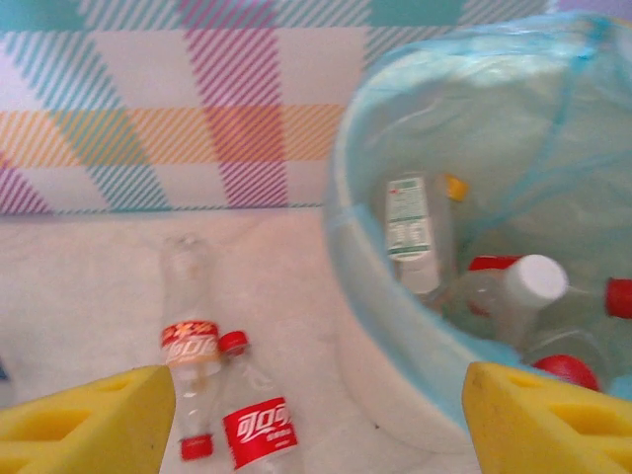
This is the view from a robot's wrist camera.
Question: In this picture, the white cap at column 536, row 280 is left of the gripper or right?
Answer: Right.

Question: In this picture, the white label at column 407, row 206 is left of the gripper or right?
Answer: Right.

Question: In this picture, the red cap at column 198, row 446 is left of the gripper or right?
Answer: Left.

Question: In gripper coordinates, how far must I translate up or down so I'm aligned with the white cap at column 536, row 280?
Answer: Down: 5.9 cm.

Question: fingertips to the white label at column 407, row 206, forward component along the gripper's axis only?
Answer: 21.4 cm.

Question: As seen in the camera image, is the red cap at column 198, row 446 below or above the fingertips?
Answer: Below.

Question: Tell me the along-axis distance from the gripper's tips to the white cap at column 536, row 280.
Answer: 13.9 cm.

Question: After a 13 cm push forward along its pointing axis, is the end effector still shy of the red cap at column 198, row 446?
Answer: Yes.

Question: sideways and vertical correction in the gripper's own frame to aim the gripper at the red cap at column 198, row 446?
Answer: Left: 10.7 cm, then down: 26.0 cm.

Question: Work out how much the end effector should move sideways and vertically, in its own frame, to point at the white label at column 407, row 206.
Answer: Right: 7.2 cm, then down: 3.9 cm.

